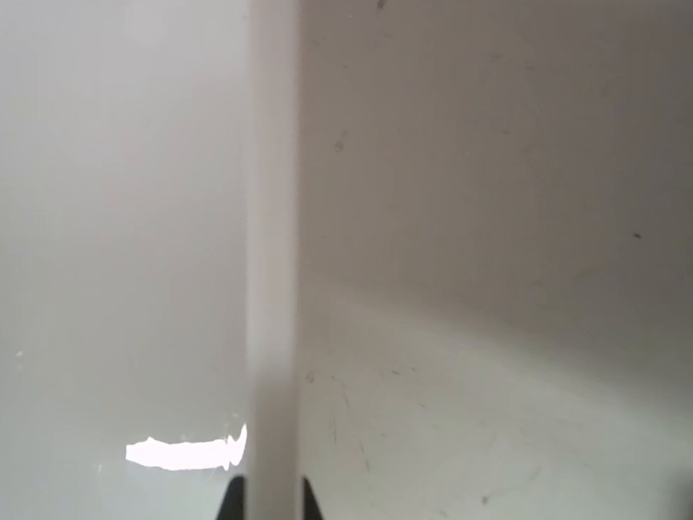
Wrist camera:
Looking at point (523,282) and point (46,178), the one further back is point (523,282).
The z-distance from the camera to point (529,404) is 159 mm.
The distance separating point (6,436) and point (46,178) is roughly 76 mm.
